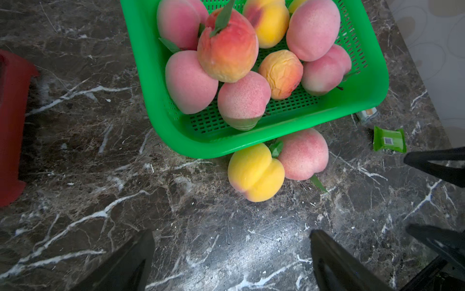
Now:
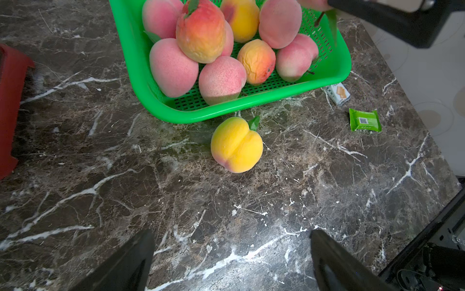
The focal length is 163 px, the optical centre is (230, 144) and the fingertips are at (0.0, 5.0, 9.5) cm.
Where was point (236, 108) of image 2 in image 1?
[259, 141]
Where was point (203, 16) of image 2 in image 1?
[233, 37]
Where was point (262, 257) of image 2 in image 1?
[274, 284]
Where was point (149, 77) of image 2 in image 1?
[165, 96]
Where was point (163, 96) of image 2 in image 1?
[178, 113]
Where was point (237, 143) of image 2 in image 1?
[259, 176]
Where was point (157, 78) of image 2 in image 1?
[174, 96]
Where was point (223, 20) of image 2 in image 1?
[254, 38]
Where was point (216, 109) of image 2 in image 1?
[238, 142]
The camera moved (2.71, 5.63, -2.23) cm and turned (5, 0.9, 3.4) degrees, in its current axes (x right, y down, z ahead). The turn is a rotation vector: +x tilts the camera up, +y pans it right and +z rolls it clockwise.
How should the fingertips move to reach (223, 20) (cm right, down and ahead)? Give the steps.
Same point in image 1: (254, 38)
Lens distortion: small
With the camera's turn undone = (254, 38) rotated by (-5, -0.9, -3.4) degrees = (245, 56)
Shift in y = 56 − 20 = 36 px
Pixels from centre = 56 − 144 = -88 px
Depth = (focal length × move down − pixels from centre × move ahead) / shift = (163 × 5.63 − (-88) × (-2.23)) / 36 = (917.69 − 196.24) / 36 = 721.45 / 36 = 20.0 cm
Right of the camera ≈ -0.9 cm
Down from the camera ≈ -14.2 cm
Offset = (right, down, depth) − fingertips = (-0.9, -14.2, 20.0) − (0.0, 5.0, 9.5) = (-0.9, -19.2, 10.5) cm
Is that point where the fingertips would close? no
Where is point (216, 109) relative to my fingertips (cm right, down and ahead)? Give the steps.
Same point in image 1: (238, 142)
Lens distortion: small
With the camera's turn undone = (238, 142) rotated by (-5, -0.9, -3.4) degrees = (236, 156)
Shift in y = 156 − 109 = 47 px
Pixels from centre = 156 − 144 = 12 px
Depth = (focal length × move down − pixels from centre × move ahead) / shift = (163 × 5.63 − 12 × (-2.23)) / 47 = (917.69 − (-26.76)) / 47 = 944.45 / 47 = 20.1 cm
Right of the camera ≈ -1.7 cm
Down from the camera ≈ -4.1 cm
Offset = (right, down, depth) − fingertips = (-1.7, -4.1, 20.1) − (0.0, 5.0, 9.5) = (-1.7, -9.1, 10.6) cm
Is that point where the fingertips would close? no
